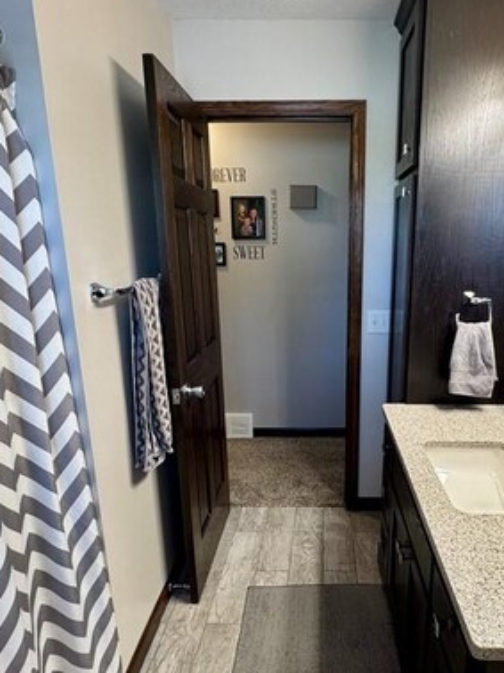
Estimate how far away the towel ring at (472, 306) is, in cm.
174.9
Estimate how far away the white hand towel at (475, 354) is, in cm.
173.3
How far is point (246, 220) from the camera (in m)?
3.19
